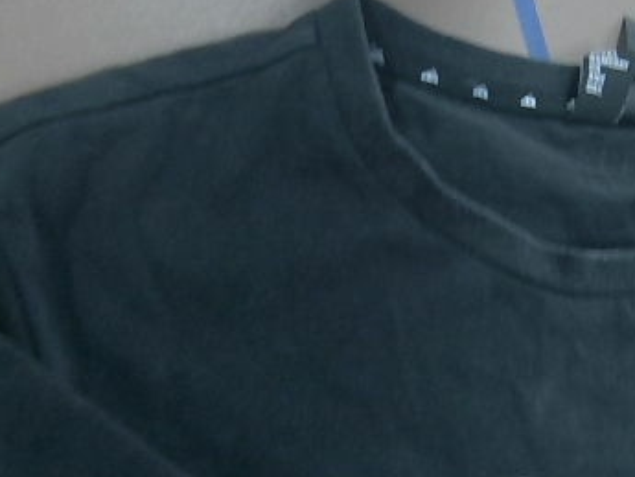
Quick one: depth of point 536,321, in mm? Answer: 285 mm
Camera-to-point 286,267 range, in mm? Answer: 264 mm
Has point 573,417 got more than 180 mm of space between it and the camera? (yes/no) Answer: Yes
